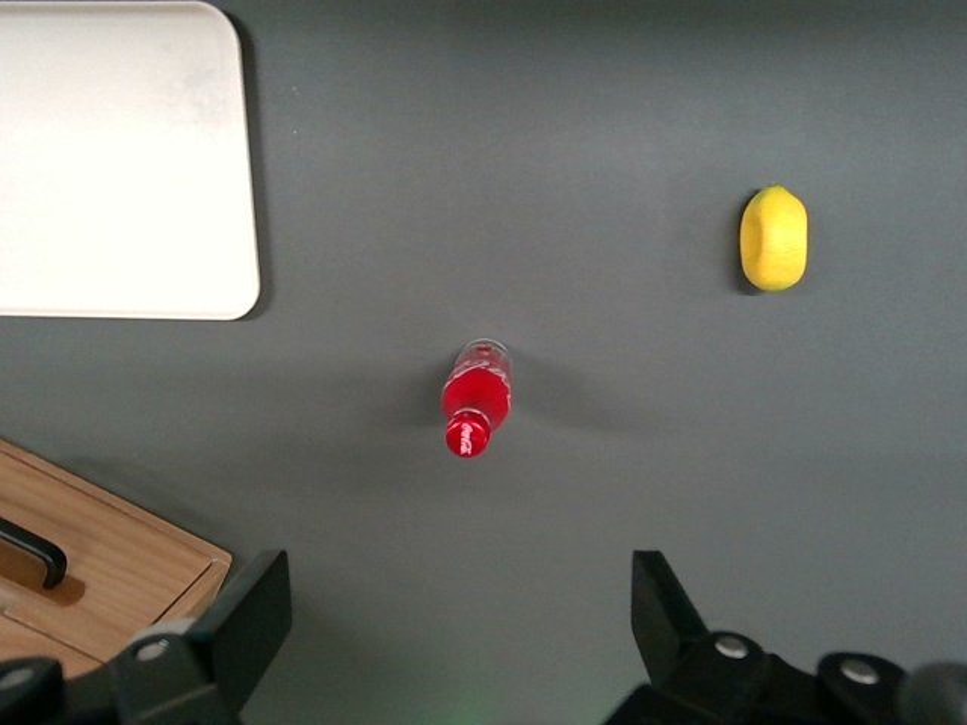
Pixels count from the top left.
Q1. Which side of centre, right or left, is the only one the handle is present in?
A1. Left

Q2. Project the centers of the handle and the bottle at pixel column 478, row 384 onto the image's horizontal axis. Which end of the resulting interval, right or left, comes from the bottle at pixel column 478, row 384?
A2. Right

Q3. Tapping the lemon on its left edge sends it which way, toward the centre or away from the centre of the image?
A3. Away from the centre

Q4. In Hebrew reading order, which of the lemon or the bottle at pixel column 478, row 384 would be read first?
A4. The lemon

